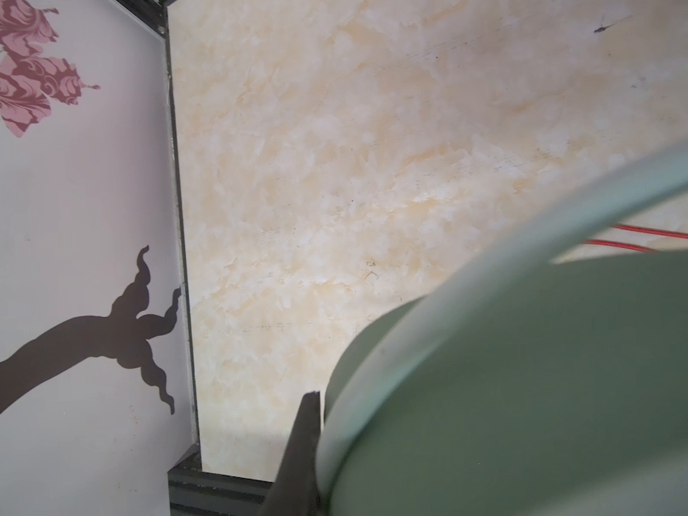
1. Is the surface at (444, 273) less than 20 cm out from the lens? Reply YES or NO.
NO.
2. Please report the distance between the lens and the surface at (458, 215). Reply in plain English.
31.3 cm or so.
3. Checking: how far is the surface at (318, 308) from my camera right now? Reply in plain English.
That's 36.1 cm.
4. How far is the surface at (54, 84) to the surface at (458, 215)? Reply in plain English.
53.5 cm or so.
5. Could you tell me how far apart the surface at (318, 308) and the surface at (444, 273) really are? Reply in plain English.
Roughly 15.1 cm in a straight line.
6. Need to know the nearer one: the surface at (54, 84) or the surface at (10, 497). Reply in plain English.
The nearer one is the surface at (10, 497).
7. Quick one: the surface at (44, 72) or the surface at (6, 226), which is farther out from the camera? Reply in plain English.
The surface at (44, 72), by depth.
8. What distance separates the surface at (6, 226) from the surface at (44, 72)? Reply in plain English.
My estimate is 19.9 cm.
